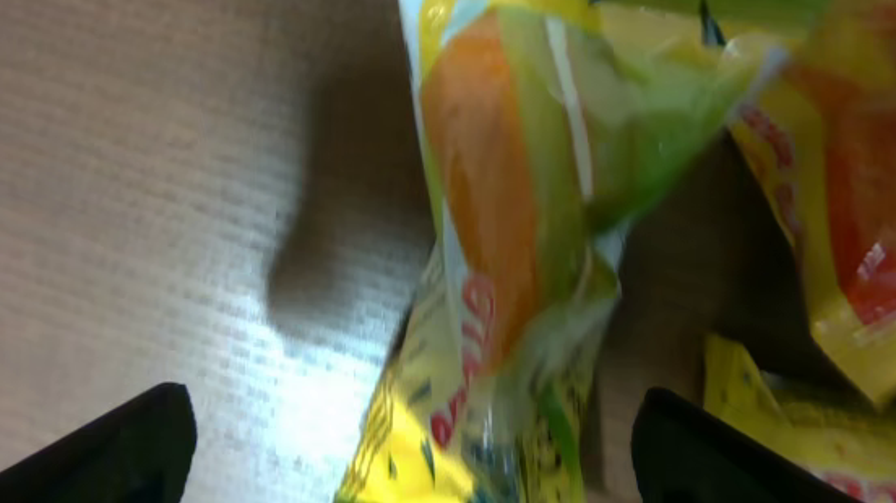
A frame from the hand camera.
Is 3 centimeters more than the distance from the fingertips to the yellow snack packet seen at [854, 445]? Reply YES or NO.
=> NO
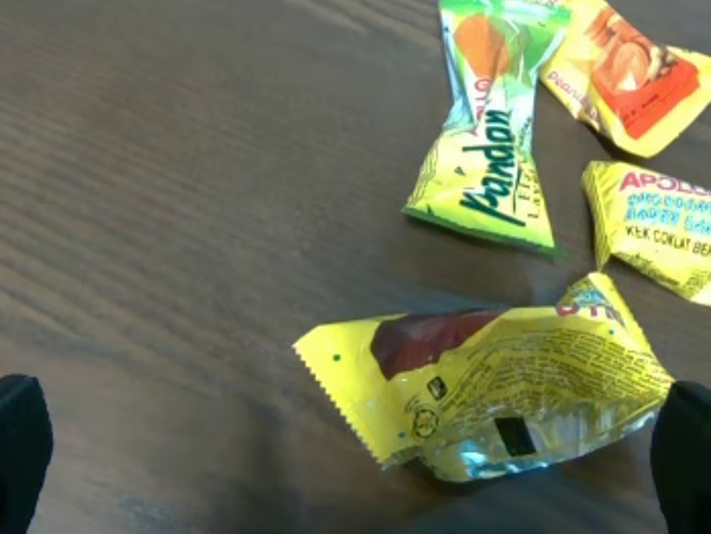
Is 20 centimeters more than the distance from the fingertips to the yellow snack packet seen at [489, 392]? Reply YES or NO.
=> YES
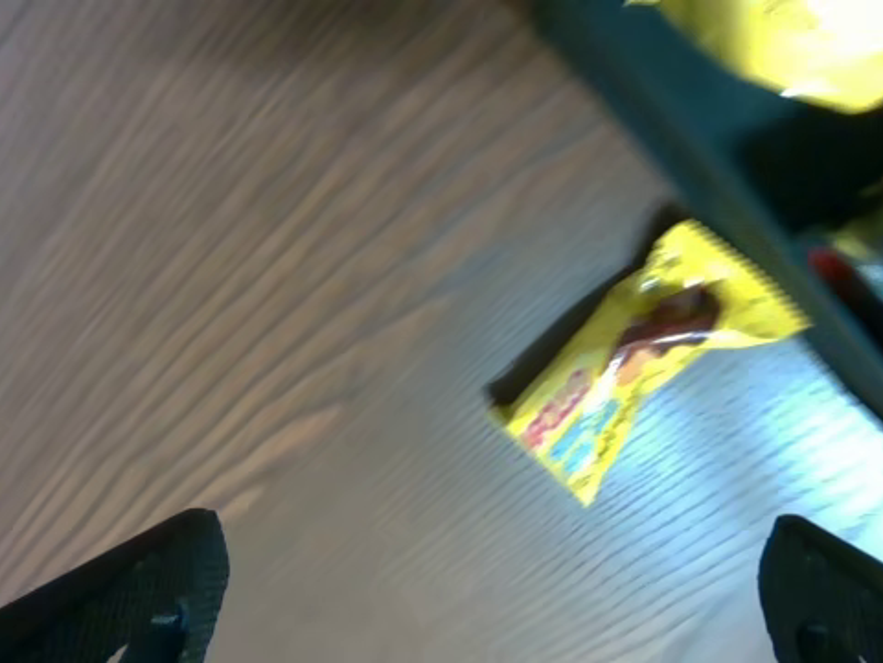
Is 20 centimeters more than the distance from the fingertips to the yellow snack packet seen at [698, 302]? Reply YES or NO.
=> YES
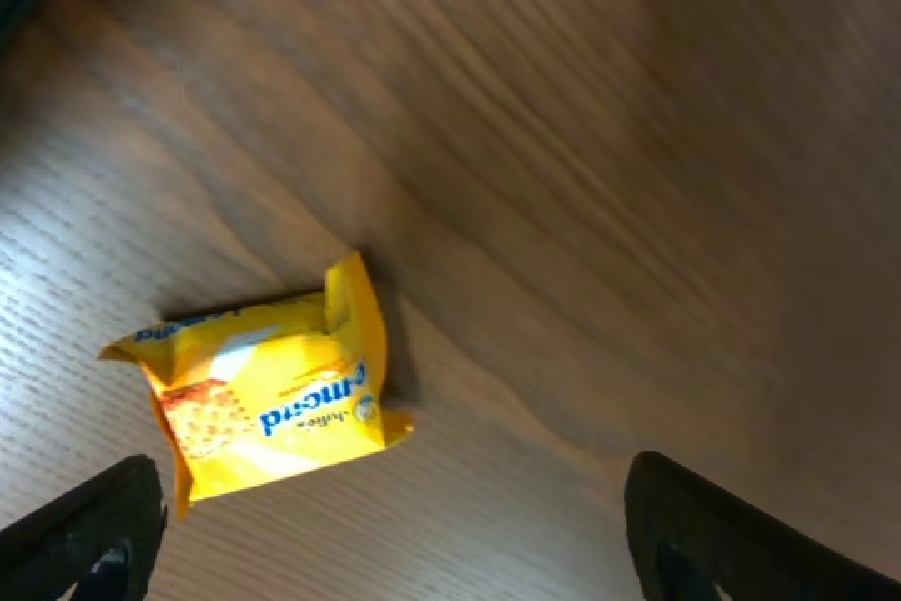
Is 3 centimeters more than the distance from the fingertips to the yellow packet? Reply YES or NO.
=> NO
